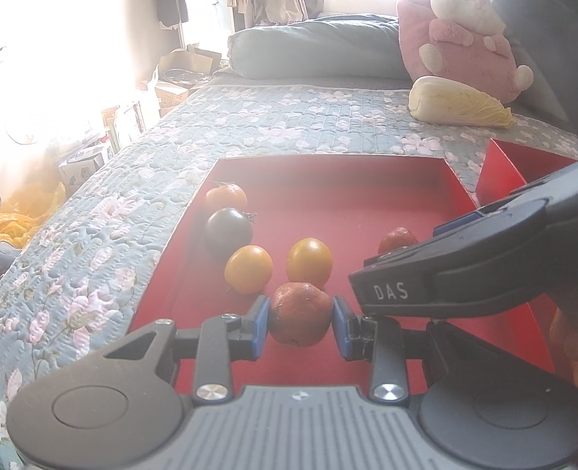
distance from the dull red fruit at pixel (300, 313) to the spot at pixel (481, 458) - 4.1in.
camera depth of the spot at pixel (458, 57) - 18.6in.
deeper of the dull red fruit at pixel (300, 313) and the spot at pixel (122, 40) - The spot at pixel (122, 40).
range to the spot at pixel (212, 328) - 3.8in.
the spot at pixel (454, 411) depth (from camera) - 1.9in.
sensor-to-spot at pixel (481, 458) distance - 1.3in.
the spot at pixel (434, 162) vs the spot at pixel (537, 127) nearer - The spot at pixel (434, 162).
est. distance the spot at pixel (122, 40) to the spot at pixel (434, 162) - 75.3in.
